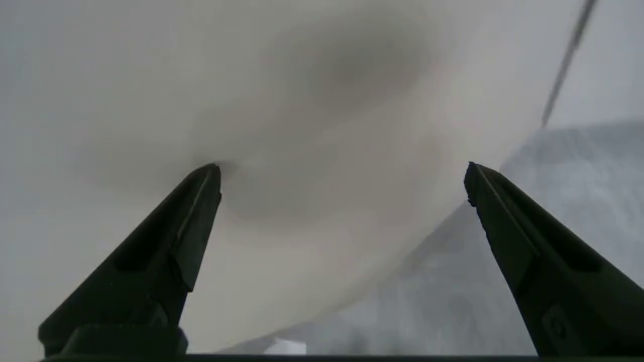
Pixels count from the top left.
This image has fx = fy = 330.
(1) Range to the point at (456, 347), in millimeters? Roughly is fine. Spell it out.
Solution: Five hundred seventy-three millimetres
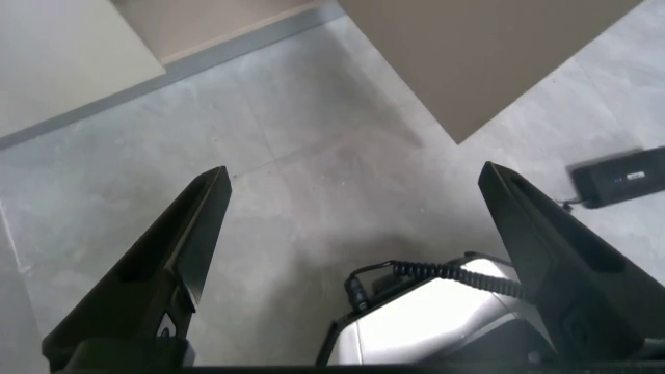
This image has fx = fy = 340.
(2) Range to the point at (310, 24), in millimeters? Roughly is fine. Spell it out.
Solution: Eight hundred five millimetres
